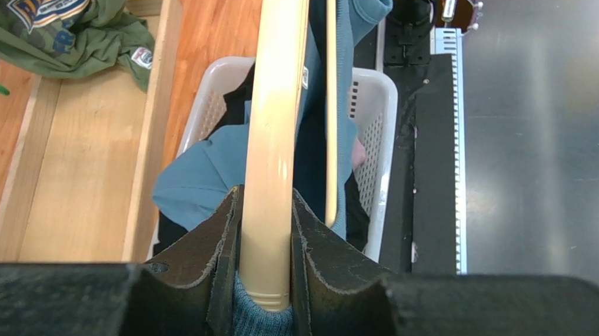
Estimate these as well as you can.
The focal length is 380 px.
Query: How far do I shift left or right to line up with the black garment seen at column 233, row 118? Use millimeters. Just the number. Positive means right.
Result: -43
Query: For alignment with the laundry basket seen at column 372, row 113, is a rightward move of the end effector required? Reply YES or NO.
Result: YES.
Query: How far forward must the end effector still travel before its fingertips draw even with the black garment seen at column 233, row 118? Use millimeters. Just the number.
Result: 257
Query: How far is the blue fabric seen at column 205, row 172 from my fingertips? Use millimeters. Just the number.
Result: 290
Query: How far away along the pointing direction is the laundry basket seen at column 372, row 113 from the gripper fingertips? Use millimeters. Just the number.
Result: 300
